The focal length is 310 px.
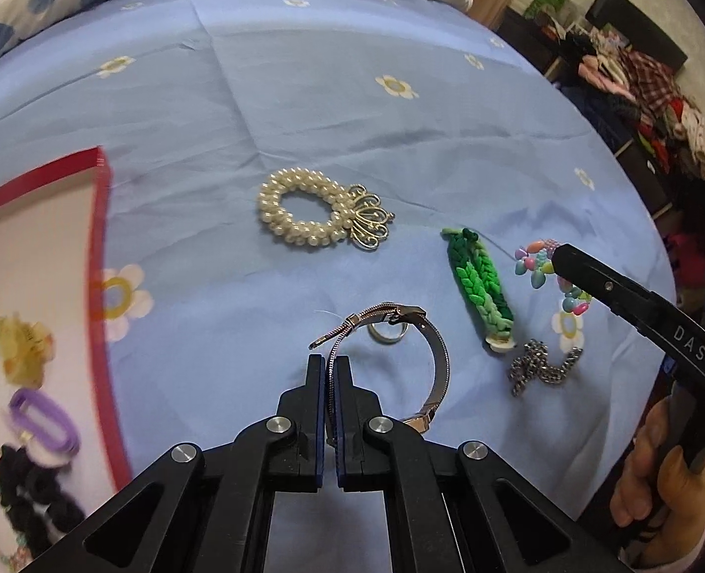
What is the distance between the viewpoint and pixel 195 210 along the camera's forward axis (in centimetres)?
16.7

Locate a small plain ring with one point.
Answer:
[386,335]

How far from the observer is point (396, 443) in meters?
0.071

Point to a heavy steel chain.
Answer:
(542, 370)

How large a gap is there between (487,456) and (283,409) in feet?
0.200

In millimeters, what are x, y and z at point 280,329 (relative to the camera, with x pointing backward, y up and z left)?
(-154, -22, 37)

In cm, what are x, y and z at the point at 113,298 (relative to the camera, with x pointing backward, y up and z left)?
(-13.0, -0.6, 13.0)

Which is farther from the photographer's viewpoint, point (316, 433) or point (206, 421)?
point (206, 421)

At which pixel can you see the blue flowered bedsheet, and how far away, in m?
[341,109], 0.244 m

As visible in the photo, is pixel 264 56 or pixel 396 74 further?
pixel 396 74

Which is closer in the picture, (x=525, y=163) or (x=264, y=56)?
(x=264, y=56)

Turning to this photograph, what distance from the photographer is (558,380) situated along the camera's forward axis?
7.48 inches

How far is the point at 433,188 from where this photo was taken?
0.233 metres

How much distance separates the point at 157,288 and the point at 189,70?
23.7 cm

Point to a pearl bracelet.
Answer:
(301,213)

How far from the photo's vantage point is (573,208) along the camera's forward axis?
0.302 meters

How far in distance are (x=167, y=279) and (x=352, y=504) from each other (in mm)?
152

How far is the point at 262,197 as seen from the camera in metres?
0.174

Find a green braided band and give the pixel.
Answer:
(483, 285)

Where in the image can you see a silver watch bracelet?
[441, 364]

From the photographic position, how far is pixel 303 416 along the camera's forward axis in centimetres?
8.4

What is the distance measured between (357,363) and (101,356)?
132mm

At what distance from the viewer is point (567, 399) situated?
18.4cm
